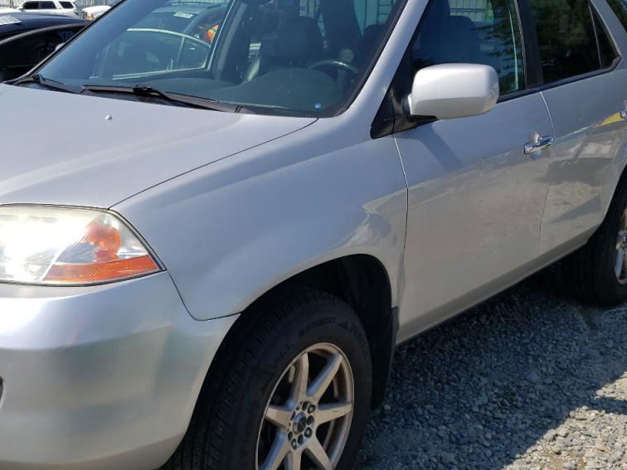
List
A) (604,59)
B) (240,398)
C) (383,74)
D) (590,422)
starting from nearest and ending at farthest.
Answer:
(240,398), (383,74), (590,422), (604,59)

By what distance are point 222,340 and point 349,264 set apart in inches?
26.5

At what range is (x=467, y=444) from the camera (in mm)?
3385

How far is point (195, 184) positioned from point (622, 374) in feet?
8.92

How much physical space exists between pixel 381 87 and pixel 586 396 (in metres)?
1.87

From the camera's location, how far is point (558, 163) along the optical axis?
12.4ft

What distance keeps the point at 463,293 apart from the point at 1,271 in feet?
6.22

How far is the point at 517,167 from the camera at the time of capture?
136 inches

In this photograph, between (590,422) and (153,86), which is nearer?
(153,86)

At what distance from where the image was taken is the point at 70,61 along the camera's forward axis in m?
3.52

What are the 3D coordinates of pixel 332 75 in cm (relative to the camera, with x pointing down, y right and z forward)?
(-56, 6, 293)

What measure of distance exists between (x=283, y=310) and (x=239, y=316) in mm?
200

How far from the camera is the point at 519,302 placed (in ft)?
16.4

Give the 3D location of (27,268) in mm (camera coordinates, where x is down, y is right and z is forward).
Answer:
(84, -721, 2051)

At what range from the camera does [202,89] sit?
9.90ft

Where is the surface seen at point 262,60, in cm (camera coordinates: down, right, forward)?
(-66, -19, 314)

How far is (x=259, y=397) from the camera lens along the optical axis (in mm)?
2323

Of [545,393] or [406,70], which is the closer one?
[406,70]

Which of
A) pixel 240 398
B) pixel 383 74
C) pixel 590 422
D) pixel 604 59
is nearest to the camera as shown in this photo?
pixel 240 398

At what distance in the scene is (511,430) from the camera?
353cm

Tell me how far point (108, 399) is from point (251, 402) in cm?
44

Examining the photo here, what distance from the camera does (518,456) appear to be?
131 inches

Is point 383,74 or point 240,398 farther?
point 383,74
